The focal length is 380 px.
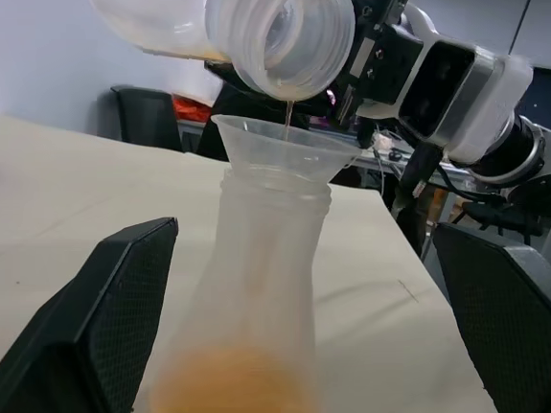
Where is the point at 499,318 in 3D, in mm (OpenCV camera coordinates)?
(43, 22, 71)

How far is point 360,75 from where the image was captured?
0.175 meters

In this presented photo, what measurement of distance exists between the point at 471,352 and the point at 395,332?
0.881ft

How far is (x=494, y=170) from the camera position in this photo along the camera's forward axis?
288 mm

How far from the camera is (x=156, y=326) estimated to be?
3.36 inches

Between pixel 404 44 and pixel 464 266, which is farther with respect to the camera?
pixel 404 44

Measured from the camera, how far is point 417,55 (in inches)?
7.02

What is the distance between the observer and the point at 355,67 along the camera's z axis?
0.173 metres

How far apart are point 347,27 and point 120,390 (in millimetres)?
154

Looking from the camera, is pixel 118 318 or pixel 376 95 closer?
pixel 118 318

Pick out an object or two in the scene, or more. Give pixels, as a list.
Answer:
- funnel [283,143]
- clear pouring jar [261,26]
- bottle [257,293]

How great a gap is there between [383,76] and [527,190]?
0.196m

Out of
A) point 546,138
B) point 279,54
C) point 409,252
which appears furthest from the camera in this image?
point 409,252

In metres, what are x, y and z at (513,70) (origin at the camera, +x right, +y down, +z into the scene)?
(0.105, -0.060, 0.165)

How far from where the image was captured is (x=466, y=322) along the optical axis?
0.082m

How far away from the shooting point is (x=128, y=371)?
0.226ft

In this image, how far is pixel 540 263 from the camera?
2.73 inches
